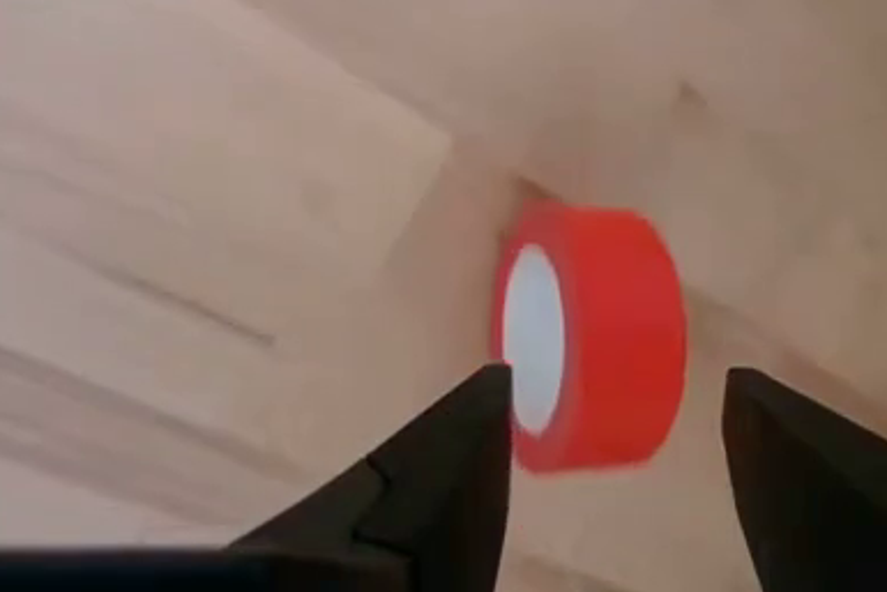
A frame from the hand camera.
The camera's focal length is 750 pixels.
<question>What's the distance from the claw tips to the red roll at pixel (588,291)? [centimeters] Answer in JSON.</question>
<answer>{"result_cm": 4.4}</answer>
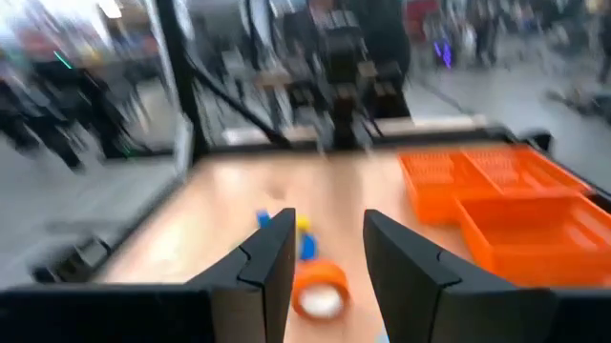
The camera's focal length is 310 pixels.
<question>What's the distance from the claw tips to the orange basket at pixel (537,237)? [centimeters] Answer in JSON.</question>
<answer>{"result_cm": 42.0}</answer>
